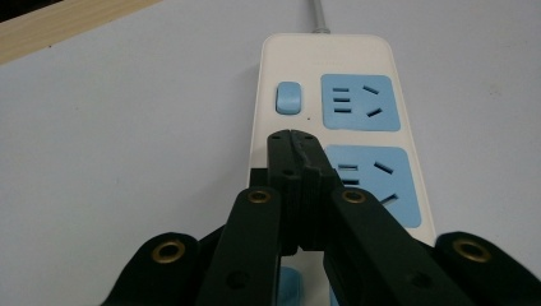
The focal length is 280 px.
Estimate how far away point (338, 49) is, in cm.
14.9
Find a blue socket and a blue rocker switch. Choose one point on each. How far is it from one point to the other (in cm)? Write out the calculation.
Blue socket: at (360, 101), depth ≈ 13.0 cm
Blue rocker switch: at (287, 97), depth ≈ 13.0 cm
Difference across the image ≈ 3.4 cm
Depth difference = 13.0 - 13.0 = 0.0 cm
Distance = sqrt(difference across the image^2 + depth difference^2) = sqrt(3.4^2 + 0.0^2) = 3.4 cm
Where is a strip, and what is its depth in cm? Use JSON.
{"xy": [332, 58], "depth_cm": 14.6}
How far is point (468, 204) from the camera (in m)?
0.134
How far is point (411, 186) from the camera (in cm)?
10.8
